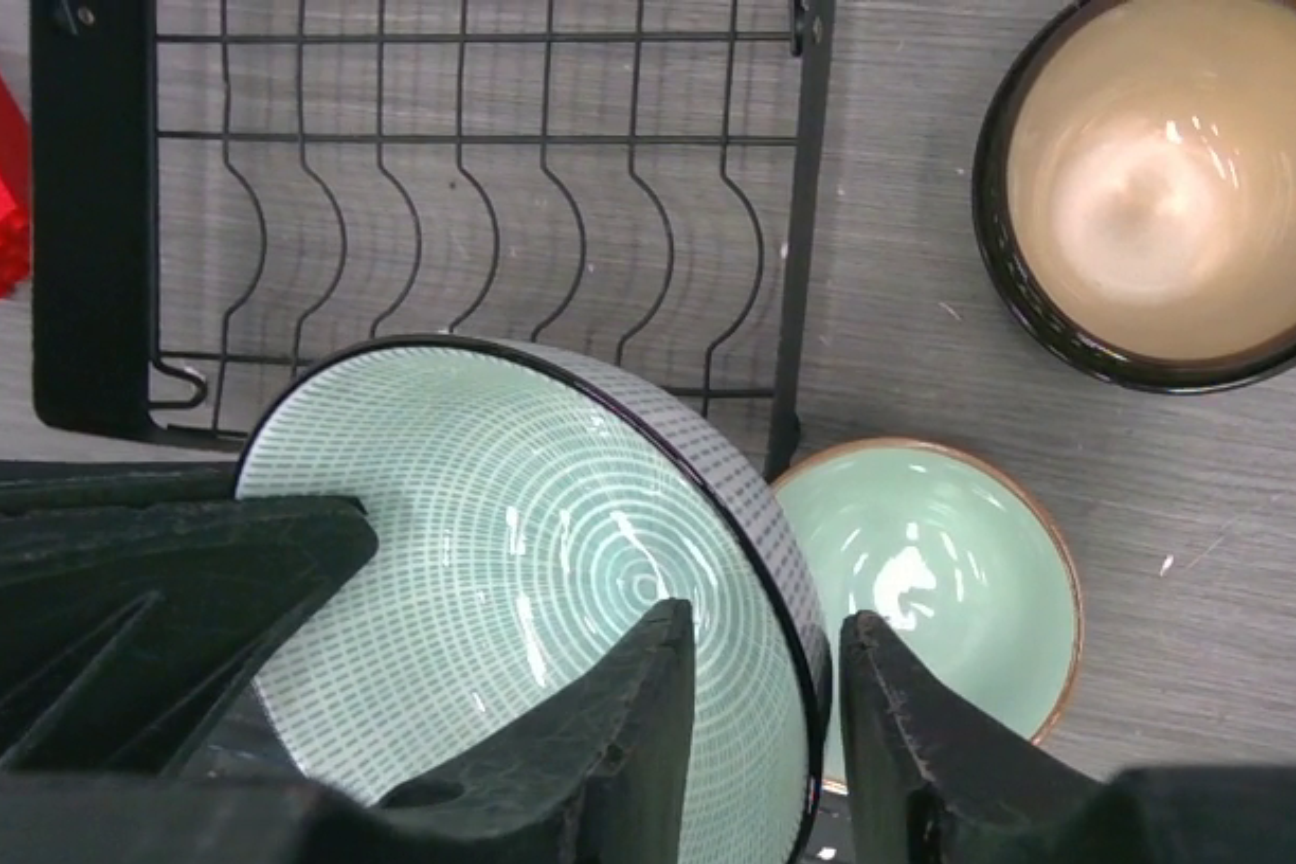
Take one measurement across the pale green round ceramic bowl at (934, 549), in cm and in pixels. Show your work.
True span ≈ 10.8 cm
Edges: (781, 477), (1080, 641)
Span in pixels = √((1080 - 781)² + (641 - 477)²) = 341 px
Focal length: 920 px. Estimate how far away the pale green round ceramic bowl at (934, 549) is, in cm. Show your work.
Depth = focal length × true span / span in pixels = 920 × 10.8 / 341 = 29.1 cm
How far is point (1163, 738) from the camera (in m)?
0.34
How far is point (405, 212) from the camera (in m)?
0.38
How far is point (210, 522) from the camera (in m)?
0.14
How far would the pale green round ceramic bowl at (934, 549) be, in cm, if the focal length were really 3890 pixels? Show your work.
Depth = focal length × true span / span in pixels = 3890 × 10.8 / 341 = 123.2 cm
